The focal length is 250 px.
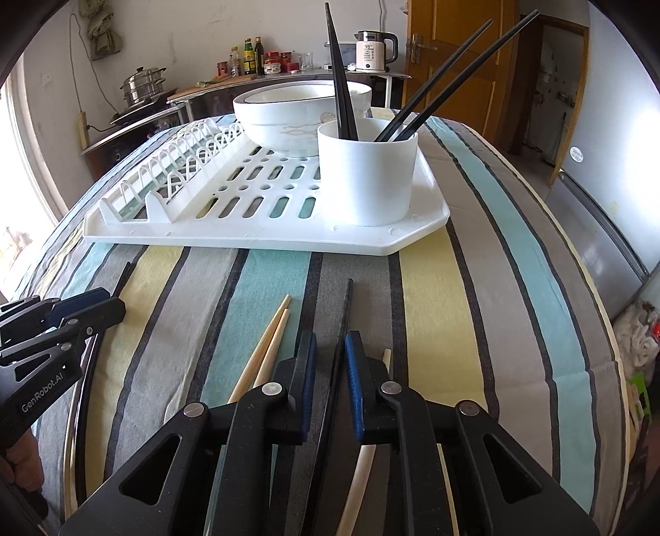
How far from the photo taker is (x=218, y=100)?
3.638ft

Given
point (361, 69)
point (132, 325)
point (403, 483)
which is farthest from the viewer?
point (361, 69)

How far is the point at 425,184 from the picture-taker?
0.647 ft

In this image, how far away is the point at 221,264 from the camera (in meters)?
0.166

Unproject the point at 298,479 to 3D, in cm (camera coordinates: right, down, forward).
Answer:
(-1.3, 8.9, 8.5)

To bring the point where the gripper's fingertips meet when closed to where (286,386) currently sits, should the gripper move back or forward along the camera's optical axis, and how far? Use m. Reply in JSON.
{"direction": "back", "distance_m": 0.050}

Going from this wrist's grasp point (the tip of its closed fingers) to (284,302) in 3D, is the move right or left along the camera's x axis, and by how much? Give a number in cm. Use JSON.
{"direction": "left", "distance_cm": 2.5}

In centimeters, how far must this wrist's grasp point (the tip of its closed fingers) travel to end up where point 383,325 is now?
3.2

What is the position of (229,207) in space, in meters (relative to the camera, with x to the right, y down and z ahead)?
(-0.084, -0.060, 0.201)

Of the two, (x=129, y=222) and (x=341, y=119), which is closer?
(x=341, y=119)

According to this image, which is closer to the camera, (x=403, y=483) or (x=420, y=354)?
(x=403, y=483)

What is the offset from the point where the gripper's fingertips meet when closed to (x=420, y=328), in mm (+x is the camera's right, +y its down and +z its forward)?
(51, -8, 5)

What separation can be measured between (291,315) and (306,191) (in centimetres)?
11.7

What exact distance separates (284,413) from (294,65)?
1.610 meters

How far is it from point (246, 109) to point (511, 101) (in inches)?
122.38

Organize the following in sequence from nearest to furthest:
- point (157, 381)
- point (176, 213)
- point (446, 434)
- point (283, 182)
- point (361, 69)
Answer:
point (446, 434) < point (157, 381) < point (176, 213) < point (283, 182) < point (361, 69)

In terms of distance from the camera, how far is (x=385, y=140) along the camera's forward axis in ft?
0.536

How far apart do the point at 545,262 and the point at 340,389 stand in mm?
207

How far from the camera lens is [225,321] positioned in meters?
0.137

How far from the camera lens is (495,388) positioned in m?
0.107

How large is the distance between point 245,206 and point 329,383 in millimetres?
153

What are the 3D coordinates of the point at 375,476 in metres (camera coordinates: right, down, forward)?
(0.021, 0.088, 0.086)

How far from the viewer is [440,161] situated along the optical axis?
0.272m

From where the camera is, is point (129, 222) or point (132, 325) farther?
point (129, 222)

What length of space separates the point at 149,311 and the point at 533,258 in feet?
0.998

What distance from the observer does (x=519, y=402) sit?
100 mm

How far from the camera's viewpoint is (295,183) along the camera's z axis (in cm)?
21.9
